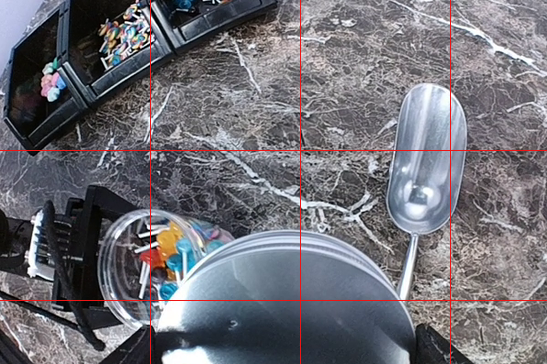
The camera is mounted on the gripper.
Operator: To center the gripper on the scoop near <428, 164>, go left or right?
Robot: Right.
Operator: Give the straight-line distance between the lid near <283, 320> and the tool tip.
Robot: 1.6 centimetres from the fingertips.
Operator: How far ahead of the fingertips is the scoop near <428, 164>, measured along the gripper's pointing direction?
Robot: 13.7 centimetres forward.
